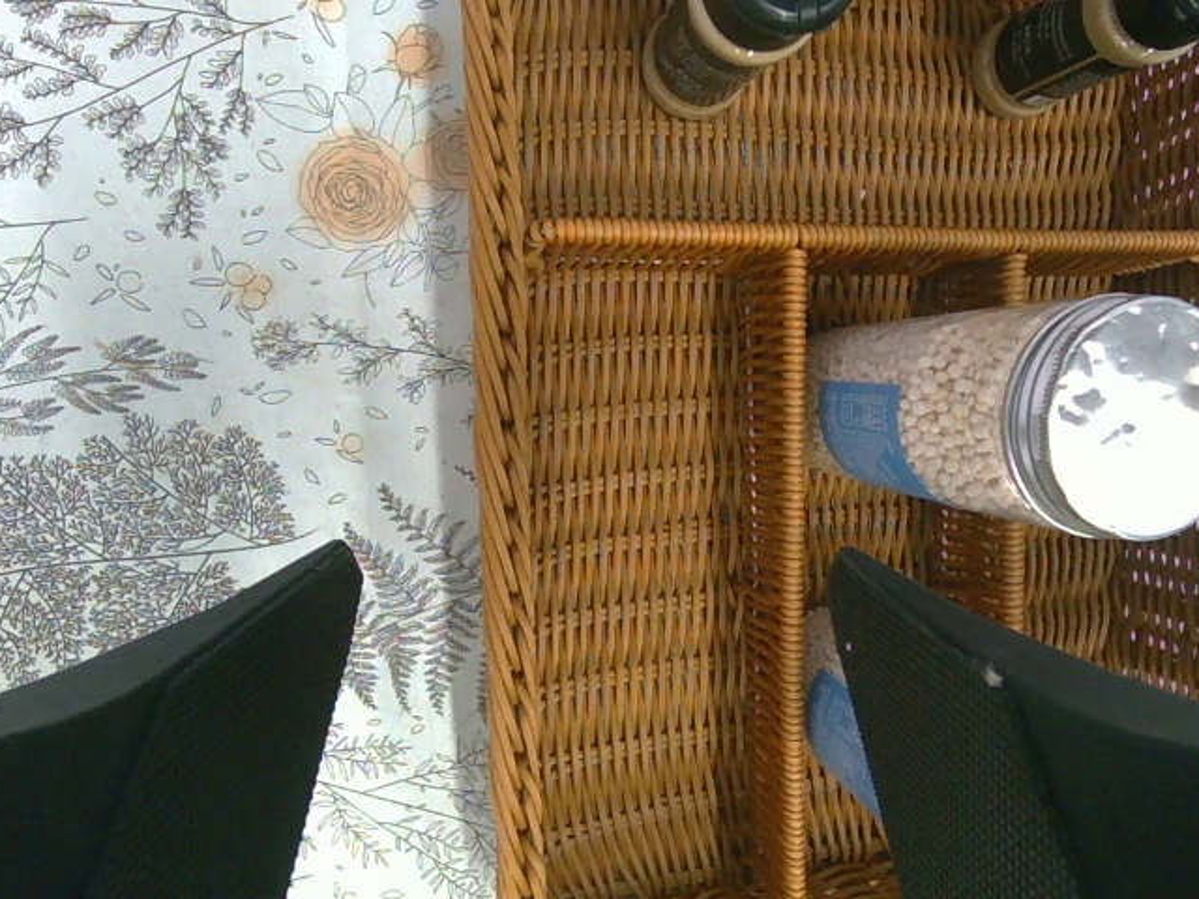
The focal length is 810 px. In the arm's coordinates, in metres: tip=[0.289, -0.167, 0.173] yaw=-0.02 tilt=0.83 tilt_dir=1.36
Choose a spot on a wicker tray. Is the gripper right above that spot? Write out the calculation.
Wicker tray: pixel (688, 238)
Where the gripper would land: (528, 497)
Error right in the image ≈ 0.049 m
Error up in the image ≈ 0.082 m
Image right, in the arm's axes = (cos(yaw), sin(yaw)) = (cos(-0.02), sin(-0.02)) = (1.000, -0.020)
Image up, in the arm's axes = (-sin(yaw), cos(yaw)) = (0.020, 1.000)
Move = error right * image right + error up * image up = 0.049 * (1.000, -0.020) + 0.082 * (0.020, 1.000) = (0.051, 0.081) m
New position = tip + move = (0.289, -0.167) + (0.051, 0.081) = (0.340, -0.086) m
Length of the move = sqrt(0.051^2 + 0.081^2) = 0.096 m
Lined up (within 0.02 m)? 0.096 >= 0.02, so no
